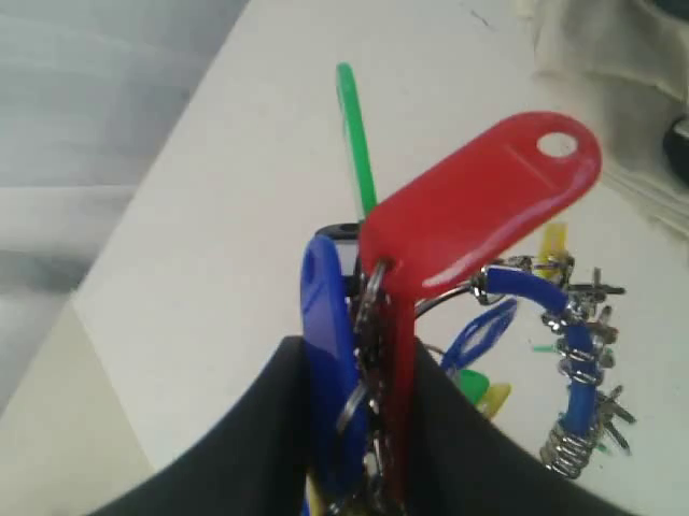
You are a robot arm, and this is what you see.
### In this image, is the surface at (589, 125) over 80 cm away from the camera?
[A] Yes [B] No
B

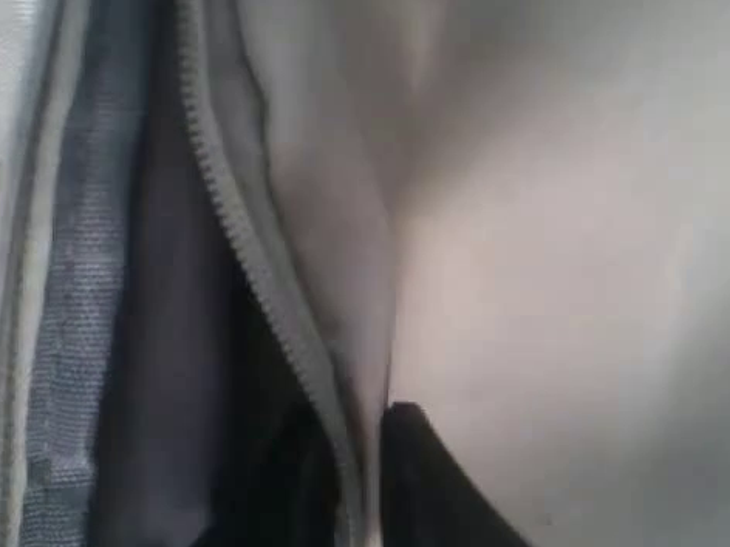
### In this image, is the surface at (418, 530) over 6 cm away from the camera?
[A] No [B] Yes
B

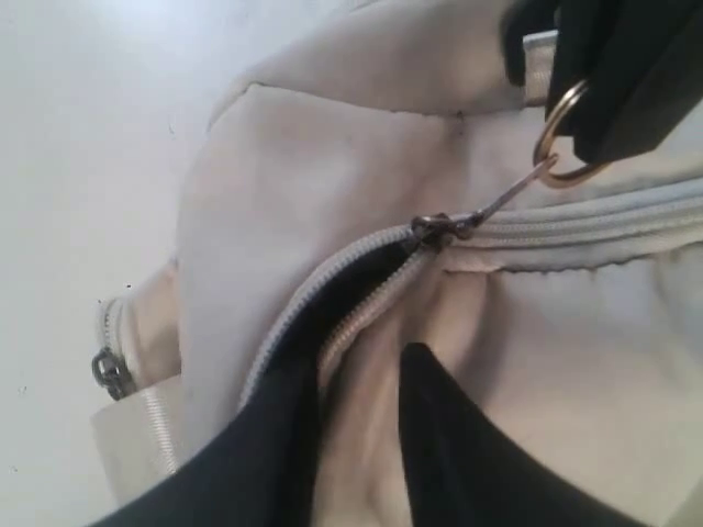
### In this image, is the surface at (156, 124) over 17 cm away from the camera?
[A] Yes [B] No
A

